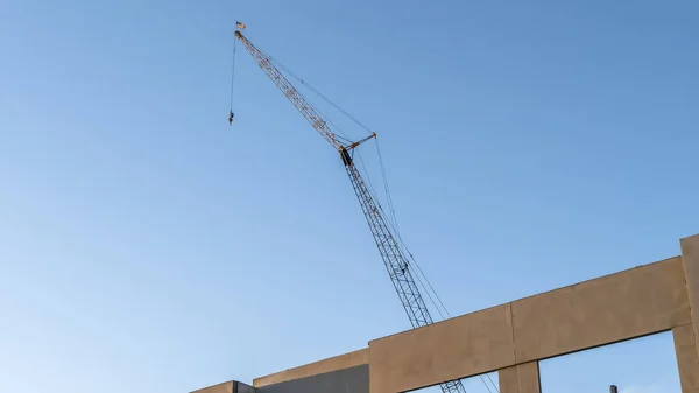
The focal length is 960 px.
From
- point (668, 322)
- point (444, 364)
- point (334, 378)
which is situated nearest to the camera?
point (668, 322)

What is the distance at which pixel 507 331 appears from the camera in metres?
28.8

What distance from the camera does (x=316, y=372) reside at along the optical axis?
36281 millimetres

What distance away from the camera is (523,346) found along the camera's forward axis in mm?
28203

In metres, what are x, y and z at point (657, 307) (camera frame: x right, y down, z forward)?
(8.23, 2.96, 25.75)

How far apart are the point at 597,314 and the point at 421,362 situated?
6.26 m

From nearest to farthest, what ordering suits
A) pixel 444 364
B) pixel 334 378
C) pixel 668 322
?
pixel 668 322 < pixel 444 364 < pixel 334 378

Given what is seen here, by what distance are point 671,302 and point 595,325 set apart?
2293 millimetres

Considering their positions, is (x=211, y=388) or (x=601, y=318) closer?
(x=601, y=318)

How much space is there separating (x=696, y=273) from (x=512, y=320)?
5.88 metres

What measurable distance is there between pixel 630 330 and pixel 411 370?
762 cm

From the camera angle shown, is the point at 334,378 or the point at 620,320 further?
the point at 334,378

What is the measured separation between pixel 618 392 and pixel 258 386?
16.2 metres

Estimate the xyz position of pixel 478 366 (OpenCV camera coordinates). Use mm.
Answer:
(3878, 5124, 29047)

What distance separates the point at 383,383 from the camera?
31.5 m

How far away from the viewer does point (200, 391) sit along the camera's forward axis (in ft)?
124

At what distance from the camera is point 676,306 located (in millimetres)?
25375

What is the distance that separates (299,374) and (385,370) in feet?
20.1

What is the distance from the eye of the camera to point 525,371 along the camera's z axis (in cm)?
2795

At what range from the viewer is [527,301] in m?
28.6

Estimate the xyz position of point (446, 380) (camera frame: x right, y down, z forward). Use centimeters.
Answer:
(303, 573, 3003)

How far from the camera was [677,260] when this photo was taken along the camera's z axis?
84.5 feet
